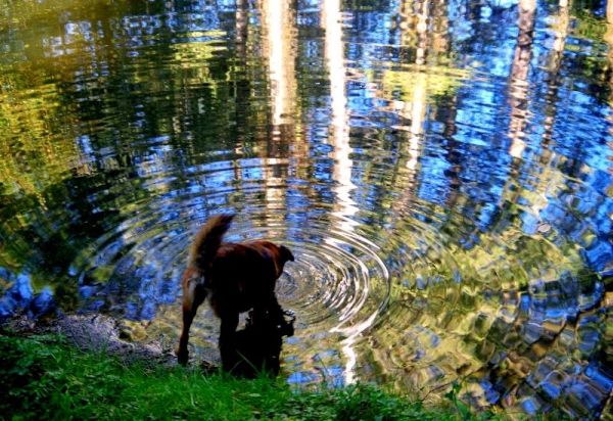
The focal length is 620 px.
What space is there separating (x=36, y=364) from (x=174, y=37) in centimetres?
1511

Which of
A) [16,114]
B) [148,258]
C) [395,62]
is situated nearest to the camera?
[148,258]

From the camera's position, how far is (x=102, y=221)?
25.5ft

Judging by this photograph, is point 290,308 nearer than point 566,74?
Yes

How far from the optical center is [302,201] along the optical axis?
8.24 metres

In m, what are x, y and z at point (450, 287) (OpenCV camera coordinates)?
(1.49, 0.80, 6.44)

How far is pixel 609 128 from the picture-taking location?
10.0m

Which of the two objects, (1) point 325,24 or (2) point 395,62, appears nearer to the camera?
(2) point 395,62

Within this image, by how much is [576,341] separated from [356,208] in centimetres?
324

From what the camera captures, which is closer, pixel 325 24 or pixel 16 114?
pixel 16 114

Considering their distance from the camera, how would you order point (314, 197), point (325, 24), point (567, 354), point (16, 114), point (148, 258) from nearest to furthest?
1. point (567, 354)
2. point (148, 258)
3. point (314, 197)
4. point (16, 114)
5. point (325, 24)

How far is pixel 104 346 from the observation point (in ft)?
17.3

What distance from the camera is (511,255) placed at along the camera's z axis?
22.4ft

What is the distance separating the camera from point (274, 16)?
20.0 m

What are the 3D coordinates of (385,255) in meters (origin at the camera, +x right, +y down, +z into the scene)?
(0.89, 0.51, 6.98)

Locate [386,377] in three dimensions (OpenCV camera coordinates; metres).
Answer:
(0.69, 1.44, 5.37)

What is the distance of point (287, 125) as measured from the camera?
10898mm

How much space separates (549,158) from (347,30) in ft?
32.7

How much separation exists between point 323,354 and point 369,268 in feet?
4.66

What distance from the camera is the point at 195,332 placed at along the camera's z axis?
5988 mm

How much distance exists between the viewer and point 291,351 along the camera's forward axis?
18.8 ft

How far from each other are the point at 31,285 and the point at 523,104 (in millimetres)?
8768

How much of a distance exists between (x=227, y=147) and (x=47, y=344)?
18.4ft
